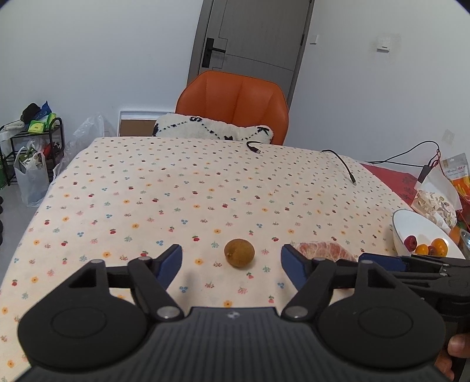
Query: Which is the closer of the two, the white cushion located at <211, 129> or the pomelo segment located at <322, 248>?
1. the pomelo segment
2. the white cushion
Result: 1
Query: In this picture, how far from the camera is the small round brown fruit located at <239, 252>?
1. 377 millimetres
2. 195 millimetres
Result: 2
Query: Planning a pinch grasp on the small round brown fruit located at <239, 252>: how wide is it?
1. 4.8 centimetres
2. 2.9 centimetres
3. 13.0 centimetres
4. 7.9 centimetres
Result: 2
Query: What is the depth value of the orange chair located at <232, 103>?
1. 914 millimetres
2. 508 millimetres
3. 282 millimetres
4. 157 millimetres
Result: 1
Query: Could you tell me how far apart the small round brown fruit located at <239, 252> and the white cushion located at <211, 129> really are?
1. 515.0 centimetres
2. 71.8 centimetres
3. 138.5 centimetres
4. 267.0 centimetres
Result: 2
